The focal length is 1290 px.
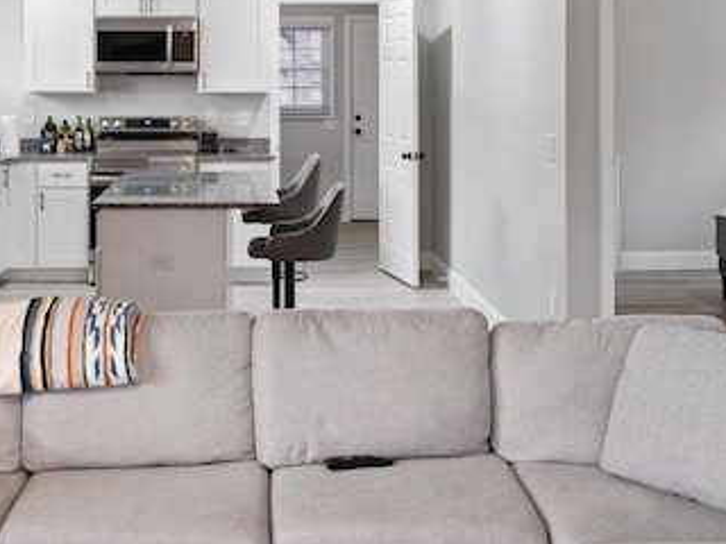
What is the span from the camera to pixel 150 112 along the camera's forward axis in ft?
31.2

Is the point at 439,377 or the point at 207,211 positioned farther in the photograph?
the point at 207,211

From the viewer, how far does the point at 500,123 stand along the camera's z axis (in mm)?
7389

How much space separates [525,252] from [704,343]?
360cm

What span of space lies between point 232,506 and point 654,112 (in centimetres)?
734

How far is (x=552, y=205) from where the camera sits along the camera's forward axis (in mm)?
6141

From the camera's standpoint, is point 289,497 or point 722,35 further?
point 722,35

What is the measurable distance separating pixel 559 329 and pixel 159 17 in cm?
625

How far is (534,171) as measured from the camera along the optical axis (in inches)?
257

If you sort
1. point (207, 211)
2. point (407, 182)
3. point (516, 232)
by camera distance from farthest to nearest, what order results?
point (407, 182) > point (516, 232) > point (207, 211)

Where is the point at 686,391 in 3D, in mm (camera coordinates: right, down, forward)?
(753, 278, 3125)

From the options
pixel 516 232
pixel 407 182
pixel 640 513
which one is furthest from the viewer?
pixel 407 182

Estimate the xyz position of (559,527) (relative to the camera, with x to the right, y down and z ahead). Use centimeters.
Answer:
(42, 56, 289)

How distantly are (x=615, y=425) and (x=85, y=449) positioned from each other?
131 cm

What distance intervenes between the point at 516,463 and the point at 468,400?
7.7 inches

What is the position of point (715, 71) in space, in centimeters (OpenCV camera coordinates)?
(255, -147, 966)

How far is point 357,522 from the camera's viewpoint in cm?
285

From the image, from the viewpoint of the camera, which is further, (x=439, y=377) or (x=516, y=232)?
(x=516, y=232)

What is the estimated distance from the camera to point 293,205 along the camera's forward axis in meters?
7.65

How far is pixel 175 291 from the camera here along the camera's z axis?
230 inches

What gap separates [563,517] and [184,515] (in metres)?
0.84

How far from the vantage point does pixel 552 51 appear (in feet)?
19.9

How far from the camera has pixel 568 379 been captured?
336 cm
